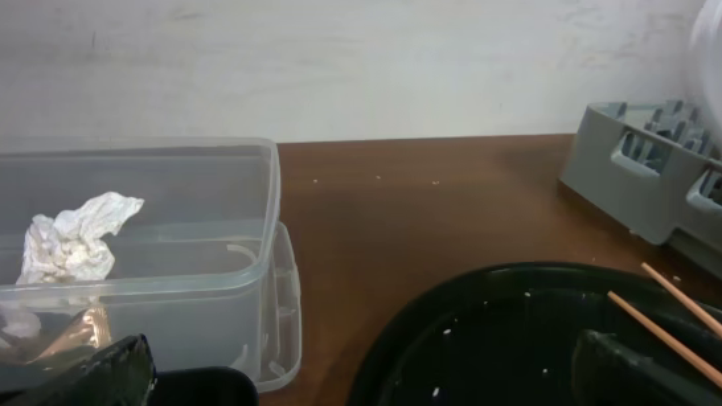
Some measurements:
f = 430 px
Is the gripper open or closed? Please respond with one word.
Open
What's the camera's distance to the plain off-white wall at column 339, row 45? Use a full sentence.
The estimated depth of the plain off-white wall at column 339, row 45 from the camera is 573 mm.
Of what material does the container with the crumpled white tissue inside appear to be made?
It appears to be made of clear plastic.
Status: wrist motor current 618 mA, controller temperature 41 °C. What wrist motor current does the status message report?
618 mA
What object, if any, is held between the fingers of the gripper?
Nothing
